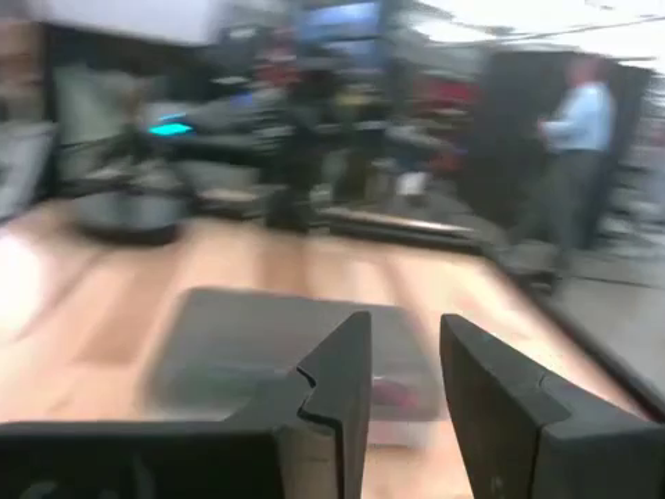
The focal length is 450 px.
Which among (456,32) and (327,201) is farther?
(456,32)

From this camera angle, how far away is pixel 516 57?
12.729ft

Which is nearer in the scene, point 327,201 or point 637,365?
point 327,201

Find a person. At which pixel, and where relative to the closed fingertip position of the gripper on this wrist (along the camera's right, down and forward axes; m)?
(582, 125), offset (2.046, -1.044, 3.460)

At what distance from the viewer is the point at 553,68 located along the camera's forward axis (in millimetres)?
3695

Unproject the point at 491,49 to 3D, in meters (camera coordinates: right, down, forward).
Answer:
(1.485, -1.870, 4.109)

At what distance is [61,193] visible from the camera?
2.407ft

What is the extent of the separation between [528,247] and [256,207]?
3639 mm

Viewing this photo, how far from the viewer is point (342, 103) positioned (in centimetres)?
58.8

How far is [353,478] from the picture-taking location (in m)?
0.074

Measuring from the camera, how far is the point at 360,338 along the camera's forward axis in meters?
0.089

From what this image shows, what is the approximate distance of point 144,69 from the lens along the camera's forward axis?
0.559 m

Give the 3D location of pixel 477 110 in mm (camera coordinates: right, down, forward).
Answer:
(1393, -1335, 4235)

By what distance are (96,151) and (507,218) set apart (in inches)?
157.37

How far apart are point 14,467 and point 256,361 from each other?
286 mm

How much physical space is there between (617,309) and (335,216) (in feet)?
10.294

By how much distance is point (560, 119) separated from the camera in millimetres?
3691

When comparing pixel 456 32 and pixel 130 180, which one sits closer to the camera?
pixel 130 180
